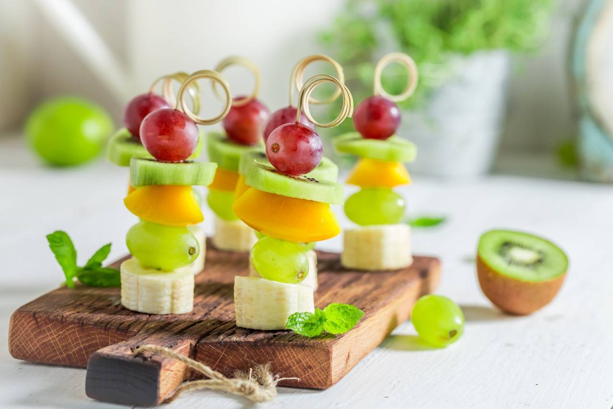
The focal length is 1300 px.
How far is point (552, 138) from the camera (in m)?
1.124
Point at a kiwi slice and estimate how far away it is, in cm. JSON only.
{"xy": [315, 173], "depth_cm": 57.7}
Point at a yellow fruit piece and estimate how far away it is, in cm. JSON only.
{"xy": [287, 216], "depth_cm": 54.5}
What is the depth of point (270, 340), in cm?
53.6
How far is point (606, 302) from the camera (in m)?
0.659
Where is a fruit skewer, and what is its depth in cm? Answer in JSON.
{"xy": [286, 216], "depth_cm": 54.5}
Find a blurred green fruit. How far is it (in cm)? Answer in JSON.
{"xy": [68, 131], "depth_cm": 97.2}
